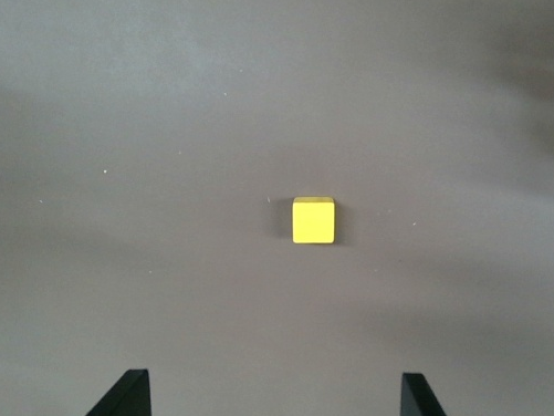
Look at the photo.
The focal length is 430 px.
point (515,321) depth (from camera) - 551 mm
front-most of the small yellow block at pixel (313,220), point (199,260) - The small yellow block at pixel (313,220)
point (335,364) camera range - 595 mm
point (174,128) observed depth - 562 mm
range to point (213,91) - 546 mm
point (494,18) camera distance - 489 mm
